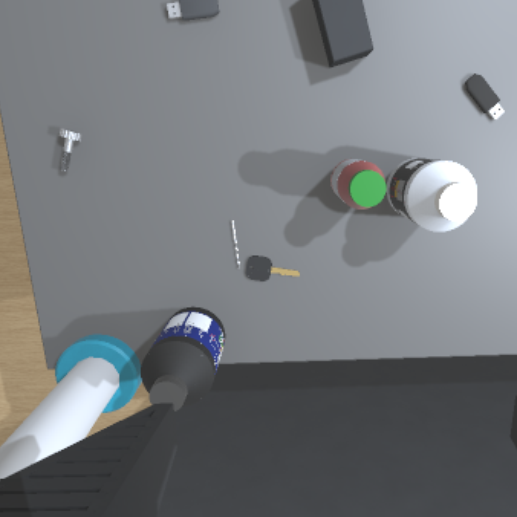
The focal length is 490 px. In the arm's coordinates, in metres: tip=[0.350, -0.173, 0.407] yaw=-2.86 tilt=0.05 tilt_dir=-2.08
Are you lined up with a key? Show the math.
Key: pixel (265, 268)
Where the gripper would land: (298, 211)
Offset right in the picture ≈ -0.037 m
Offset up in the picture ≈ -0.060 m
Picture right, in the arm's axes = (cos(yaw), sin(yaw)) = (cos(-2.86), sin(-2.86)) = (-0.961, -0.278)
Picture up, in the arm's axes = (-sin(yaw), cos(yaw)) = (0.278, -0.961)
Move = offset right * picture right + offset up * picture up = -0.037 * (-0.961, -0.278) + (-0.060) * (0.278, -0.961) = (0.019, 0.068) m
New position = tip + move = (0.350, -0.173) + (0.019, 0.068) = (0.369, -0.105) m
Distance to move = sqrt(0.019^2 + 0.068^2) = 0.071 m
Lined up (within 0.02 m)? 0.071 >= 0.02, so no
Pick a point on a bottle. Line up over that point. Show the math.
Bottle: pixel (358, 184)
Where the gripper would land: (298, 211)
Offset right in the picture ≈ 0.049 m
Offset up in the picture ≈ 0.035 m
Picture right, in the arm's axes = (cos(yaw), sin(yaw)) = (cos(-2.86), sin(-2.86)) = (-0.961, -0.278)
Picture up, in the arm's axes = (-sin(yaw), cos(yaw)) = (0.278, -0.961)
Move = offset right * picture right + offset up * picture up = 0.049 * (-0.961, -0.278) + 0.035 * (0.278, -0.961) = (-0.037, -0.047) m
New position = tip + move = (0.350, -0.173) + (-0.037, -0.047) = (0.313, -0.220) m
Distance to move = sqrt((-0.037)^2 + (-0.047)^2) = 0.060 m
Lined up already (within 0.02 m)? 0.060 >= 0.02, so no
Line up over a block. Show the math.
Block: pixel (341, 16)
Where the gripper would land: (298, 211)
Offset right in the picture ≈ 0.043 m
Offset up in the picture ≈ 0.175 m
Picture right, in the arm's axes = (cos(yaw), sin(yaw)) = (cos(-2.86), sin(-2.86)) = (-0.961, -0.278)
Picture up, in the arm's axes = (-sin(yaw), cos(yaw)) = (0.278, -0.961)
Move = offset right * picture right + offset up * picture up = 0.043 * (-0.961, -0.278) + 0.175 * (0.278, -0.961) = (0.007, -0.180) m
New position = tip + move = (0.350, -0.173) + (0.007, -0.180) = (0.357, -0.353) m
Distance to move = sqrt(0.007^2 + (-0.180)^2) = 0.180 m
Lined up already (within 0.02 m)? 0.180 >= 0.02, so no
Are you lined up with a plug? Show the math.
Plug: pixel (193, 8)
Where the gripper would land: (298, 211)
Offset right in the picture ≈ -0.091 m
Offset up in the picture ≈ 0.191 m
Picture right, in the arm's axes = (cos(yaw), sin(yaw)) = (cos(-2.86), sin(-2.86)) = (-0.961, -0.278)
Picture up, in the arm's axes = (-sin(yaw), cos(yaw)) = (0.278, -0.961)
Move = offset right * picture right + offset up * picture up = -0.091 * (-0.961, -0.278) + 0.191 * (0.278, -0.961) = (0.141, -0.158) m
New position = tip + move = (0.350, -0.173) + (0.141, -0.158) = (0.491, -0.331) m
Distance to move = sqrt(0.141^2 + (-0.158)^2) = 0.212 m
Lined up (within 0.02 m)? 0.212 >= 0.02, so no
